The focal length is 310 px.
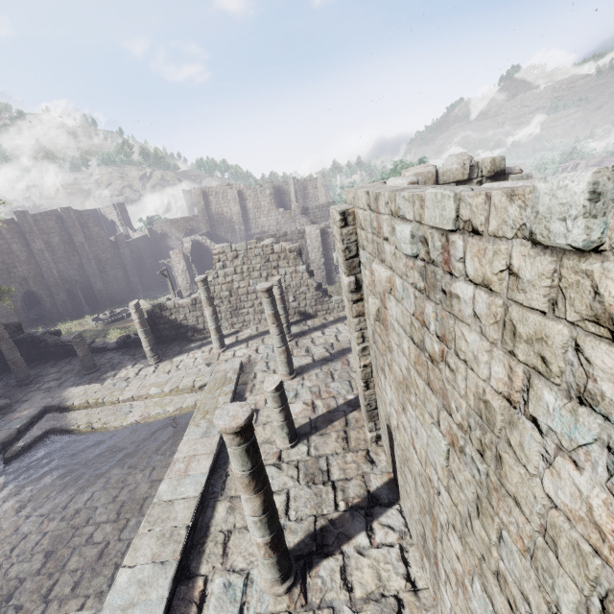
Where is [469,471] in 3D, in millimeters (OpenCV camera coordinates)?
(1714, 1734, 3236)

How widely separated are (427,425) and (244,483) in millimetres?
3031

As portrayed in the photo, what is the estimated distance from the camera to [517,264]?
204cm

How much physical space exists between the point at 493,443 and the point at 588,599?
1003 millimetres

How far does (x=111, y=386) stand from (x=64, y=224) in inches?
1267

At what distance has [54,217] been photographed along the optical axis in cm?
3478

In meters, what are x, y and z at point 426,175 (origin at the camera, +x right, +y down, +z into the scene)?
(2.55, -2.82, 6.57)

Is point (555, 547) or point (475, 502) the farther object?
point (475, 502)

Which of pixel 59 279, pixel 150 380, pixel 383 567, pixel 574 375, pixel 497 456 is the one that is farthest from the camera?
pixel 59 279

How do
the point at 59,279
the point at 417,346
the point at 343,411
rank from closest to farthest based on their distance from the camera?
the point at 417,346 → the point at 343,411 → the point at 59,279

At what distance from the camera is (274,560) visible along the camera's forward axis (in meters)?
5.58

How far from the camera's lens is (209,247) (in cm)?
3791

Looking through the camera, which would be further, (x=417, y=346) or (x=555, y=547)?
(x=417, y=346)

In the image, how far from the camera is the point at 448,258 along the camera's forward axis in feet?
9.80

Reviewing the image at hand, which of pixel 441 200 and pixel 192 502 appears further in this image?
pixel 192 502

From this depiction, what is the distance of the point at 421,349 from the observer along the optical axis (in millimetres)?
4059

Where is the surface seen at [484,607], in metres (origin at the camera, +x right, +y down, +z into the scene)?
(1.95, 3.31, 3.38)

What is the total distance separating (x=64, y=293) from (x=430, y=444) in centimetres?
4341

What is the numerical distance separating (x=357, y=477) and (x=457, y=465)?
510 centimetres

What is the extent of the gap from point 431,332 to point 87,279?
44.9m

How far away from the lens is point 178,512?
732 cm

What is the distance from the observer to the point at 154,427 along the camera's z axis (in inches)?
448

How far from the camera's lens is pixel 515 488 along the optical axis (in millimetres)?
2436
